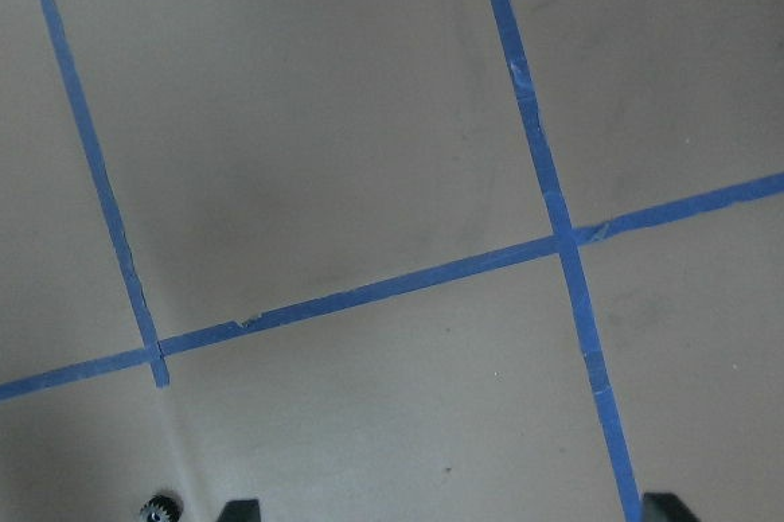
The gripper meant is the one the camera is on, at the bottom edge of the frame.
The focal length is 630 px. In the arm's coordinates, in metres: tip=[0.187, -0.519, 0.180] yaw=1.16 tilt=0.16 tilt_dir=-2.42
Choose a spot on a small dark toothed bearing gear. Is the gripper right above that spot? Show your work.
Small dark toothed bearing gear: at (160, 513)
Where the gripper would land: (472, 372)
Error right in the image ~ -0.191 m
Error up in the image ~ -0.088 m
Image right, in the arm's axes = (cos(yaw), sin(yaw)) = (cos(1.16), sin(1.16)) = (0.399, 0.917)
Image up, in the arm's axes = (-sin(yaw), cos(yaw)) = (-0.917, 0.399)
Move = error right * image right + error up * image up = -0.191 * (0.399, 0.917) + (-0.088) * (-0.917, 0.399) = (0.004, -0.210) m
Goal = tip + move = (0.187, -0.519) + (0.004, -0.210) = (0.191, -0.729) m
Distance to move = sqrt(0.004**2 + (-0.210)**2) = 0.210 m
Lined up (within 0.02 m)? 0.210 >= 0.02, so no
